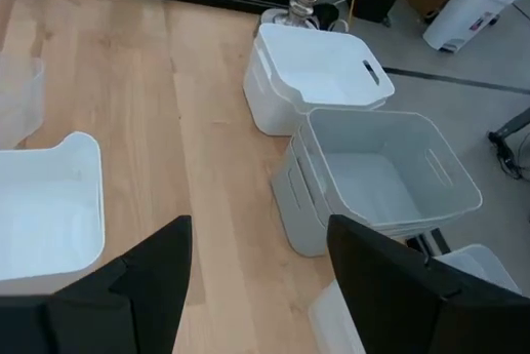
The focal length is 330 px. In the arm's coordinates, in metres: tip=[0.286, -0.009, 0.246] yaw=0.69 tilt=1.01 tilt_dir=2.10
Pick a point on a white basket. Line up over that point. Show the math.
White basket: at (2, 208)
Where the gripper would land: (167, 348)
Gap right in the picture ≈ -0.180 m
Gap up in the picture ≈ 0.116 m
Picture right, in the arm's axes = (cos(yaw), sin(yaw)) = (cos(0.69), sin(0.69)) = (0.771, 0.637)
Picture up, in the arm's axes = (-sin(yaw), cos(yaw)) = (-0.637, 0.771)
Move = gap right × picture right + gap up × picture up = -0.180 × (0.771, 0.637) + 0.116 × (-0.637, 0.771) = (-0.213, -0.025) m
New position = tip + move = (0.286, -0.009) + (-0.213, -0.025) = (0.073, -0.034) m
Distance to move = √((-0.213)² + (-0.025)²) = 0.214 m
Lined up to begin with (within 0.02 m)? 0.214 ≥ 0.02, so no
